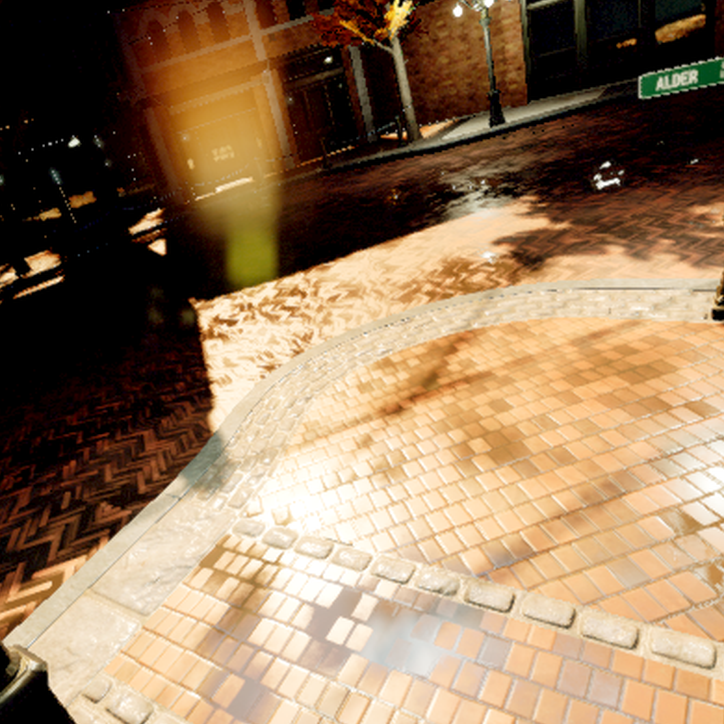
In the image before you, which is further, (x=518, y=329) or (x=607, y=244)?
(x=607, y=244)

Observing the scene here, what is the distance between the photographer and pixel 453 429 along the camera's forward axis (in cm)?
472

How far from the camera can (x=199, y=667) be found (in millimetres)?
3179

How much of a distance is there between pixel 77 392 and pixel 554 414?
19.1ft

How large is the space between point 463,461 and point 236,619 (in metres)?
1.90

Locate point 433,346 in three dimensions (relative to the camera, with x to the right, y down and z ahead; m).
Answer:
(0.68, -0.16, 6.31)

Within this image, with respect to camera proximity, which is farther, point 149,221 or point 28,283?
point 149,221

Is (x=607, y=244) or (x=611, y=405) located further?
(x=607, y=244)

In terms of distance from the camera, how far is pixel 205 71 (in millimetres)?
18697

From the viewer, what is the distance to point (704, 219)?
25.5 feet

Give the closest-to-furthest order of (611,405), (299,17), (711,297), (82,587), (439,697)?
(439,697)
(82,587)
(611,405)
(711,297)
(299,17)

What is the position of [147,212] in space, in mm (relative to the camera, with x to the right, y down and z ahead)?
(-7397, -5107, 19498)

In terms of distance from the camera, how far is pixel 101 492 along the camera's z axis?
514 centimetres

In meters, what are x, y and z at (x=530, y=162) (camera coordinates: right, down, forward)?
(3.28, -4.04, 12.79)

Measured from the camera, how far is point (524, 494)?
395 cm

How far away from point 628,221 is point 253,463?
6.13 m

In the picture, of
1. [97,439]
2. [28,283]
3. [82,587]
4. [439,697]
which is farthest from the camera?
[28,283]

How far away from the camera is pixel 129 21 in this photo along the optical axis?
17.5 meters

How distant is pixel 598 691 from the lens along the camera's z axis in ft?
9.10

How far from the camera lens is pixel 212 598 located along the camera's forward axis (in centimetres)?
361

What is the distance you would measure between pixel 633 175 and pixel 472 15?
36.9ft

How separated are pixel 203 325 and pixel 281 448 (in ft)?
13.7

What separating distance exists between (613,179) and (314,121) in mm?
12913
